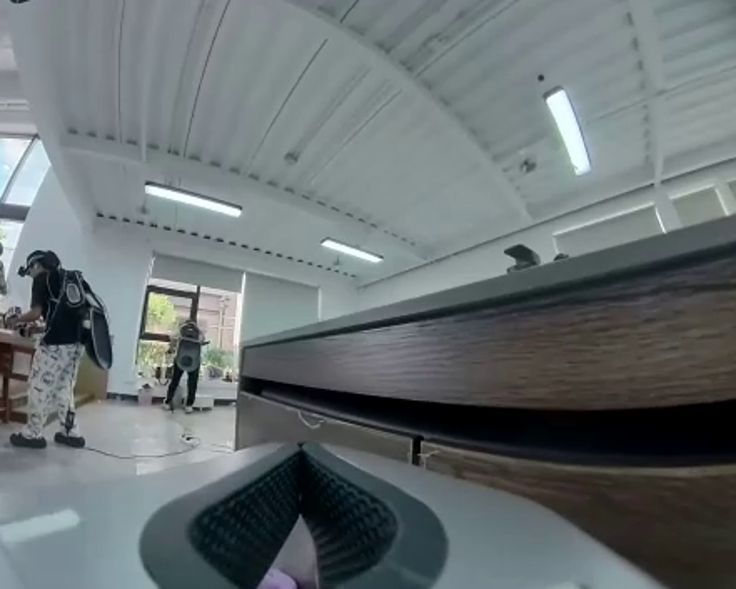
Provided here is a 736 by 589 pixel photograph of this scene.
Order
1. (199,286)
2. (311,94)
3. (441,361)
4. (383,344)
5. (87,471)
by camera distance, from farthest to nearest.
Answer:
(199,286) > (311,94) > (87,471) > (383,344) > (441,361)

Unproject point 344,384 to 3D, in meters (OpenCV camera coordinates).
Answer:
(-0.019, 0.080, 0.216)

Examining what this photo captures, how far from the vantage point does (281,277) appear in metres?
4.872

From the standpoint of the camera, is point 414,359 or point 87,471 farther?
point 87,471

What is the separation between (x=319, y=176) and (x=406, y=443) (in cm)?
313.8

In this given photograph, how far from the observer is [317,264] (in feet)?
17.297

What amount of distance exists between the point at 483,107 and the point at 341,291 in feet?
14.136

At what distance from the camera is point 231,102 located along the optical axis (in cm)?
175.8

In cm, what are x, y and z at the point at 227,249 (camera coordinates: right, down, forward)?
(-254.0, -88.5, 417.1)

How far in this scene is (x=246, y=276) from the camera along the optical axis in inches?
175.90

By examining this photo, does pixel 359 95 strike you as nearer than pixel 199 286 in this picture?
Yes

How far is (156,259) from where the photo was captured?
3382mm

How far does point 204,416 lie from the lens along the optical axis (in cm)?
252.0

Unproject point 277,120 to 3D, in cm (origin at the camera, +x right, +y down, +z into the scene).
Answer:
(-76.2, -166.9, 206.2)

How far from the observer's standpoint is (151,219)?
3.062m

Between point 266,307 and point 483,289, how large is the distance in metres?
4.915

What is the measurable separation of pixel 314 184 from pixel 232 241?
2093 mm

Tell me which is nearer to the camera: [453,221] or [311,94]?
[311,94]

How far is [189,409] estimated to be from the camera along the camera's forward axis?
2.623m

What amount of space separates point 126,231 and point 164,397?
291.1 cm

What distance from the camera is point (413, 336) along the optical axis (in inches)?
6.95

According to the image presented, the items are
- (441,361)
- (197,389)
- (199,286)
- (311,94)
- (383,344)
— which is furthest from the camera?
(199,286)

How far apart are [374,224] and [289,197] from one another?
142.0 centimetres
